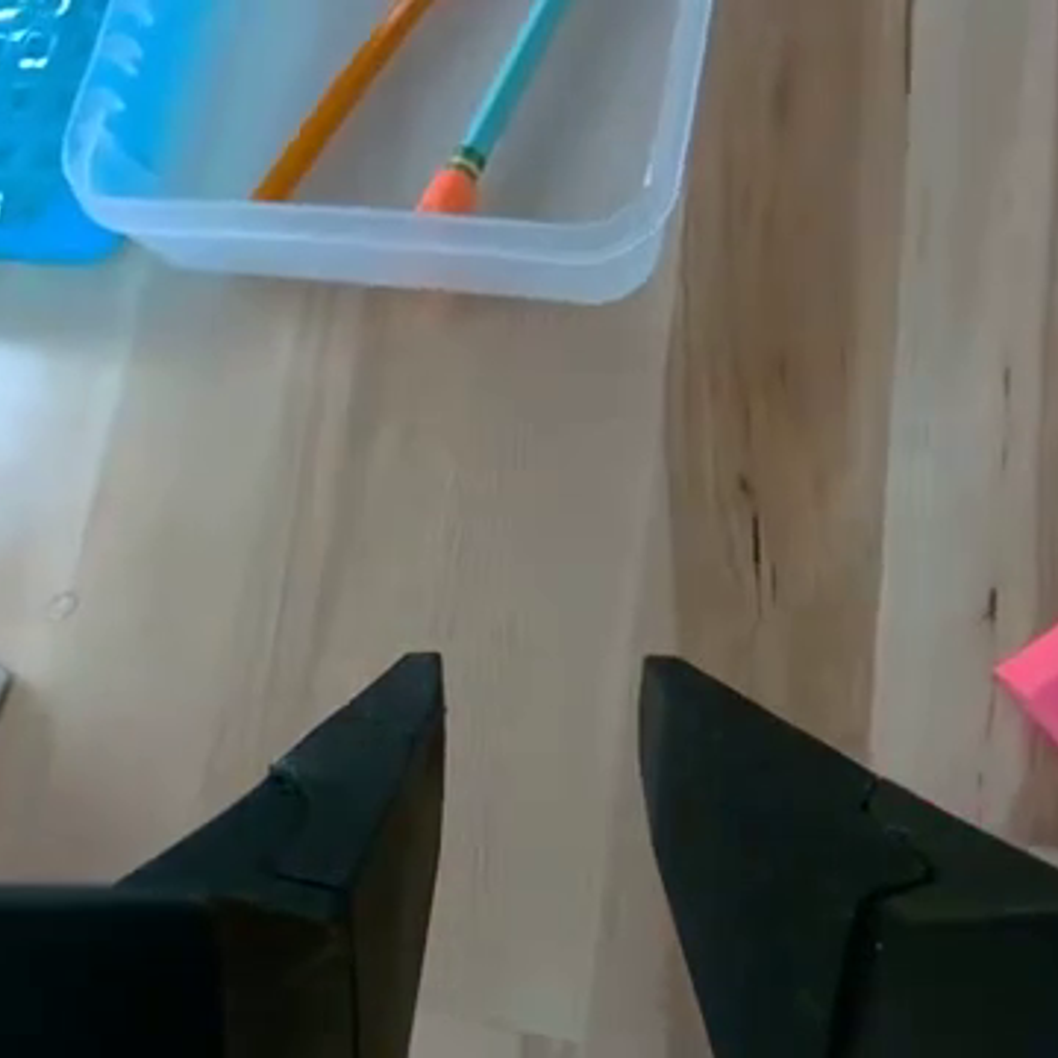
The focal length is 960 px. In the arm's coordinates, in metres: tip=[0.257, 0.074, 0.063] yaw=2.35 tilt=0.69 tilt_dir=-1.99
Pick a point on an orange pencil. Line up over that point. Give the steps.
Orange pencil: at (368, 60)
Where the gripper would land: (650, 751)
Error right in the picture ~ -0.055 m
Error up in the picture ~ 0.163 m
Picture right, in the arm's axes = (cos(yaw), sin(yaw)) = (cos(2.35), sin(2.35)) = (-0.703, 0.711)
Picture up, in the arm's axes = (-sin(yaw), cos(yaw)) = (-0.711, -0.703)
Move = error right * picture right + error up * picture up = -0.055 * (-0.703, 0.711) + 0.163 * (-0.711, -0.703) = (-0.077, -0.154) m
Target = tip + move = (0.257, 0.074) + (-0.077, -0.154) = (0.180, -0.080) m
Length of the move = sqrt((-0.077)**2 + (-0.154)**2) = 0.172 m
Lined up before moving (within 0.02 m)? 0.172 >= 0.02, so no
